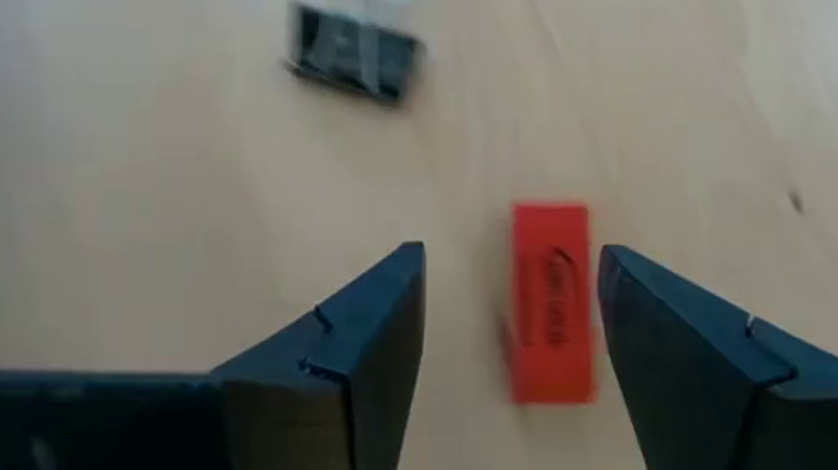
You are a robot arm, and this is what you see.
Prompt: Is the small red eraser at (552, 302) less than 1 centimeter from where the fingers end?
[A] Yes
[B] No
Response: B

